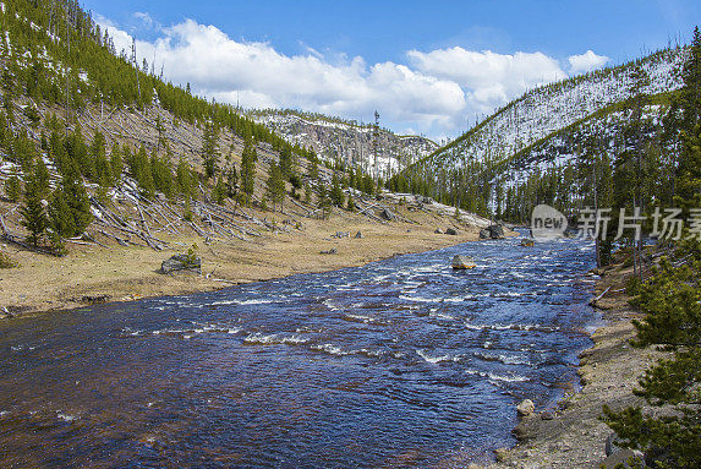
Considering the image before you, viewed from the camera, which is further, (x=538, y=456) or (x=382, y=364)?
(x=382, y=364)

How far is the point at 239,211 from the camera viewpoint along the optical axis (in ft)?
239

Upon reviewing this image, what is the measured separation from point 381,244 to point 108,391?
2286 inches

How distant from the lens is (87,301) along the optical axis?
29880 mm

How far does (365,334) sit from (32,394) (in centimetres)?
1524

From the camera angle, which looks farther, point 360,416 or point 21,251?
point 21,251

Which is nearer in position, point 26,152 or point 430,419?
point 430,419

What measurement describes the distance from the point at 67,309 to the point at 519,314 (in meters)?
29.3

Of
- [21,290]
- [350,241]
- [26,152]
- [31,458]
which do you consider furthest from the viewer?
[350,241]

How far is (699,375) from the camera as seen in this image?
8.37 metres

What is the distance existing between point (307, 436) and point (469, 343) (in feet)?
39.2

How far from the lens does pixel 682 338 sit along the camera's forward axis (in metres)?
8.65

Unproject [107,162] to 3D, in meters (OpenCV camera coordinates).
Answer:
(-32.01, -9.44, 55.65)

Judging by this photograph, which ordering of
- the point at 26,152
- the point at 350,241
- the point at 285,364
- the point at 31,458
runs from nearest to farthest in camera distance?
the point at 31,458, the point at 285,364, the point at 26,152, the point at 350,241

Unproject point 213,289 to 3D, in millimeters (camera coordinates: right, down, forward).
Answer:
(-11530, 4576, 36419)

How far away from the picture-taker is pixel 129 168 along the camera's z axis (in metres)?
65.5

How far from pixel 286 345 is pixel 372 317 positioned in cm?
737

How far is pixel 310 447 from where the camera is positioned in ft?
42.7

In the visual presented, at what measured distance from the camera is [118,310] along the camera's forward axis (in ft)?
93.2

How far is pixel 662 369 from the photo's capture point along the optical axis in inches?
343

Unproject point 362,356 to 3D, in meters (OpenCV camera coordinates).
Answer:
(0.47, 5.66, 20.97)

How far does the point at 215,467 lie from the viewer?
38.6 feet

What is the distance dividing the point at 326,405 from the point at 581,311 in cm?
2117
